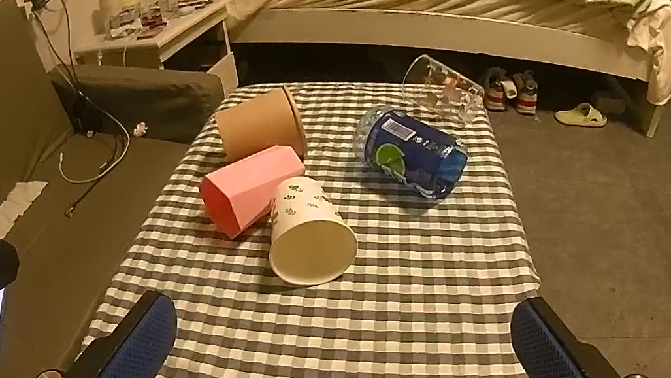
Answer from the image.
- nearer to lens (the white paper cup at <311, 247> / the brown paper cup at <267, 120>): The white paper cup
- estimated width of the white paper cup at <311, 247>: 6.5 cm
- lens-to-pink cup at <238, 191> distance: 35.5 cm
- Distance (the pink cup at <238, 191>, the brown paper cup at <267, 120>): 10.2 cm
